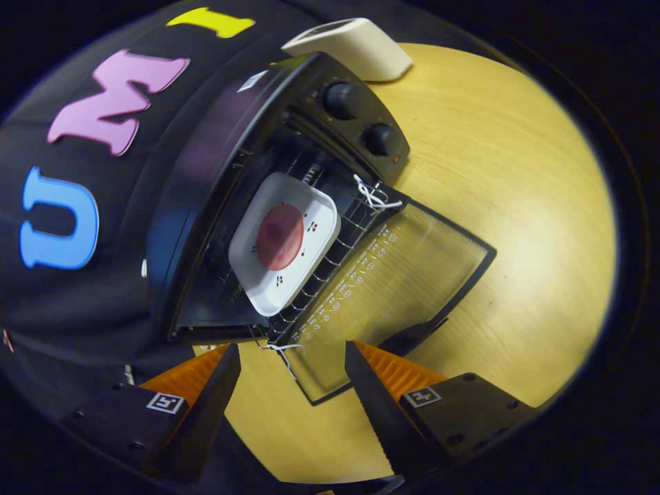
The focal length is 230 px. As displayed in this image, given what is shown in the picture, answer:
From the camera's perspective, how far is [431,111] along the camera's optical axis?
0.236 metres

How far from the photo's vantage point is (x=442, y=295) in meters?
0.213

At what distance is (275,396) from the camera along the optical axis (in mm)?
308

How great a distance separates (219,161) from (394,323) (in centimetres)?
24.5

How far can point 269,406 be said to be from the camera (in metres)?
0.307

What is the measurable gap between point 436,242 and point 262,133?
20.3cm

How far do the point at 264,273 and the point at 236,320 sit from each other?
0.087 metres

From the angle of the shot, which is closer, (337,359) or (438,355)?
(438,355)

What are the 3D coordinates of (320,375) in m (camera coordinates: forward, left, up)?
(0.274, 0.006, -0.209)

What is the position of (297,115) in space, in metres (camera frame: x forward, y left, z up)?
(0.135, 0.019, 0.109)

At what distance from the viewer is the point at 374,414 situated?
0.252ft

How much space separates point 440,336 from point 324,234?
0.175 m

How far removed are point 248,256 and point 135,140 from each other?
492 millimetres

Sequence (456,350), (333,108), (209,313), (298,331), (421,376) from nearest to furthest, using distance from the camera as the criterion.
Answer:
(421,376)
(333,108)
(456,350)
(209,313)
(298,331)

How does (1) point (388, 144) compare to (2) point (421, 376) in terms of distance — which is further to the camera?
(1) point (388, 144)

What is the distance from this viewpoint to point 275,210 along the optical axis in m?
0.267

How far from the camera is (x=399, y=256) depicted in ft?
0.819

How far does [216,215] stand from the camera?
0.461ft

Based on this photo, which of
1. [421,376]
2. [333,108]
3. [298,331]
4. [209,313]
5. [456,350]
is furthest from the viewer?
[298,331]

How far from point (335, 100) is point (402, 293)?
0.728 ft

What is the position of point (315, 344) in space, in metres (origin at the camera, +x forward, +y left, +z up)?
(0.290, 0.016, -0.155)

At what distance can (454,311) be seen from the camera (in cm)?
20.1

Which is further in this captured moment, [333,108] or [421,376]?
[333,108]
